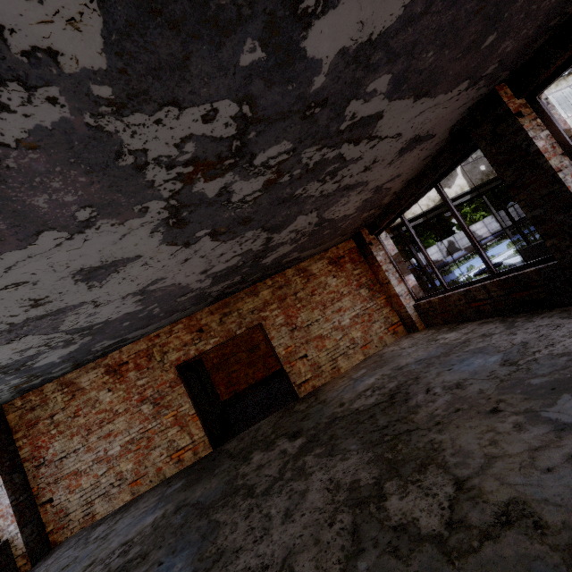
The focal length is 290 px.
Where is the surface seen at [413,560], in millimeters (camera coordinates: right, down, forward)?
(816, 1761, 1833)

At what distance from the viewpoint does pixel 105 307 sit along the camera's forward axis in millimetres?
4203

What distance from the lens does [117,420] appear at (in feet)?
21.9

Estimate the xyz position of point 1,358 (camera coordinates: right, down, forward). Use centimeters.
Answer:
(-402, 103, 404)

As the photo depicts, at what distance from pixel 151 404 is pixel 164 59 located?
7.19 m

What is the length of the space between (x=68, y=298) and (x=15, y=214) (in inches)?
69.1

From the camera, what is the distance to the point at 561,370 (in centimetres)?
293

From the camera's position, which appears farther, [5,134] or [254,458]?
[254,458]

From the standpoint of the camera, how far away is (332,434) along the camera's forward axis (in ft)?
14.0

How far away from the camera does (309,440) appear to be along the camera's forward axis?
14.8ft

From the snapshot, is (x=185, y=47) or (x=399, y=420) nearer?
(x=185, y=47)

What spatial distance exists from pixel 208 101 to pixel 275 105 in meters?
0.56

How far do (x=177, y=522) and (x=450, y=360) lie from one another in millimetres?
4799

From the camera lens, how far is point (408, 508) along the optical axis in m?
2.24

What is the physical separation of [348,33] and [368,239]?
21.2 ft

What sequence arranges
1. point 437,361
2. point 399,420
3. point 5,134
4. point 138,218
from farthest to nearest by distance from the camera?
point 437,361 > point 399,420 > point 138,218 > point 5,134

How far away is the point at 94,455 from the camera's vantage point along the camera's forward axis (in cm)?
646

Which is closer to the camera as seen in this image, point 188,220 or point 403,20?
point 403,20

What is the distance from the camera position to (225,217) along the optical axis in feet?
11.3

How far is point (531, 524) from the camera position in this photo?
1.68 meters

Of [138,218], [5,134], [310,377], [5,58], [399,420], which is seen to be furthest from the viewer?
[310,377]

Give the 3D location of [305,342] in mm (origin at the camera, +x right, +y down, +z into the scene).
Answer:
(520, 1536, 7738)

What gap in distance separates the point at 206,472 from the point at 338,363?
3.98 m
